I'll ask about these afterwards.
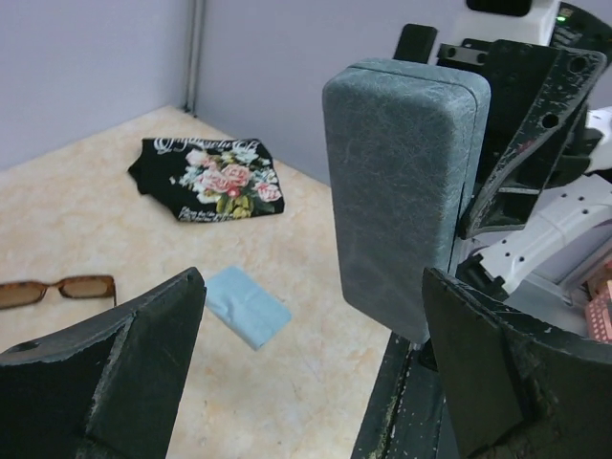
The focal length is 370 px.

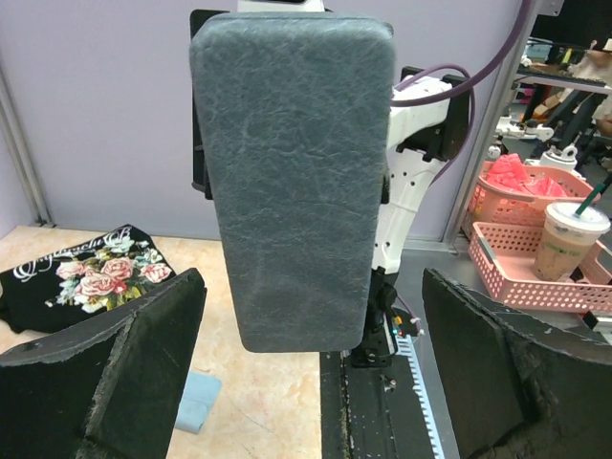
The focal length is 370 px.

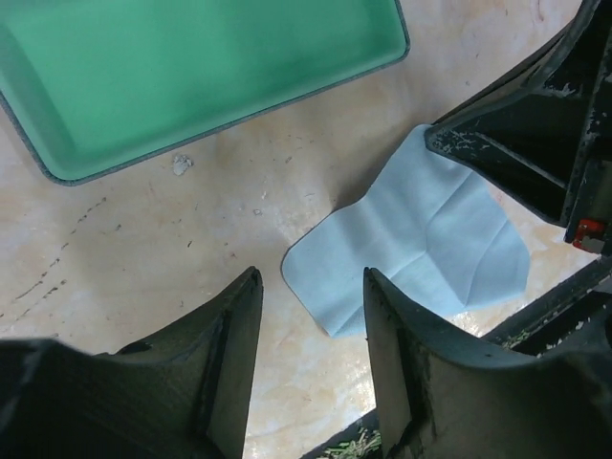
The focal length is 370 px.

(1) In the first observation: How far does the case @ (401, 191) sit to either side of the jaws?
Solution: 4.1 centimetres right.
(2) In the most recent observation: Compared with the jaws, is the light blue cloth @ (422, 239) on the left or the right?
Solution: Right.
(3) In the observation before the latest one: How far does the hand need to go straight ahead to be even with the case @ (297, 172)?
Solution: 2.5 centimetres.
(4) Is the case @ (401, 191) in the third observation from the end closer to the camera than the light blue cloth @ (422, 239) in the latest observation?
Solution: Yes.
